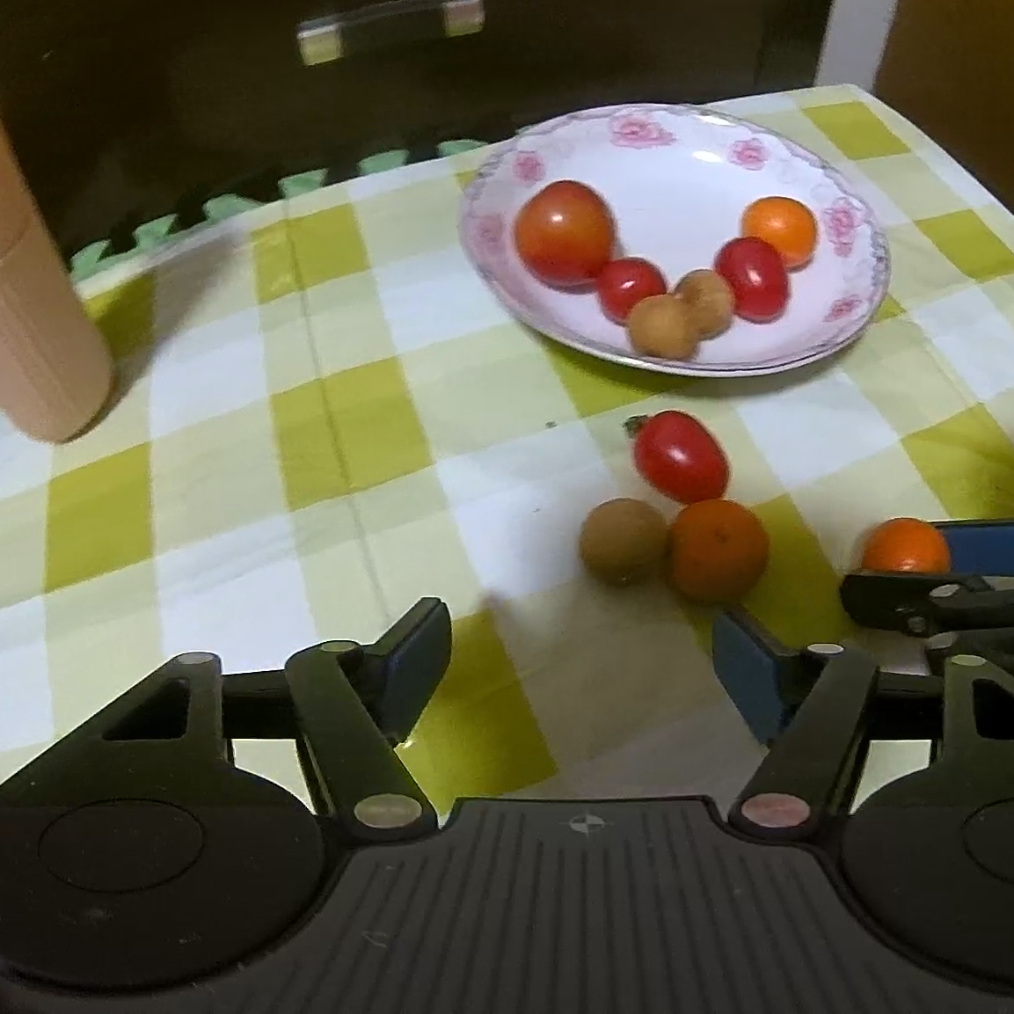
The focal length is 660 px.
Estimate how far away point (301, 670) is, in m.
0.094
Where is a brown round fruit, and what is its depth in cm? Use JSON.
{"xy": [623, 536], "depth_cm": 19.5}
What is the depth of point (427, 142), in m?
0.336
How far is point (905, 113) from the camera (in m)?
0.789
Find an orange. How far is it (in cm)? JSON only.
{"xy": [717, 536], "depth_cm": 19.4}
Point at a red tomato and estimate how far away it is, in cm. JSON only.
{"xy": [565, 234], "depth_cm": 24.0}
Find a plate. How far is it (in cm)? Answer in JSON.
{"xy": [677, 174], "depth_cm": 31.0}
